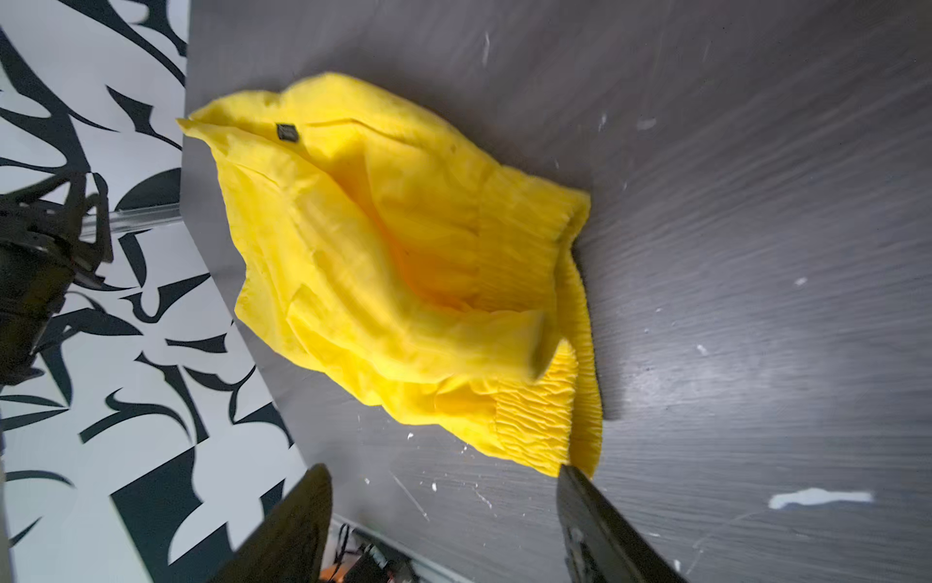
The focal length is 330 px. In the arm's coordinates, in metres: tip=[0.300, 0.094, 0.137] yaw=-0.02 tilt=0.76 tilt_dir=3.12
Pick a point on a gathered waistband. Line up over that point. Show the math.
Gathered waistband: pixel (545, 419)
Spot straight below the gripper: (602, 315)
Gap right in the picture ≈ -0.007 m
Gap up in the picture ≈ -0.051 m
Picture right, in the arm's axes = (cos(yaw), sin(yaw)) = (cos(-0.02), sin(-0.02)) = (1.000, -0.020)
Picture up, in the arm's axes = (-sin(yaw), cos(yaw)) = (0.020, 1.000)
Move = gap right × picture right + gap up × picture up = -0.007 × (1.000, -0.020) + (-0.051) × (0.020, 1.000) = (-0.008, -0.051) m
Target = tip + move = (0.300, 0.094) + (-0.008, -0.051) = (0.292, 0.043) m
Length of the move = √((-0.008)² + (-0.051)²) = 0.052 m
Lined up before moving (within 0.02 m)? 0.052 ≥ 0.02, so no
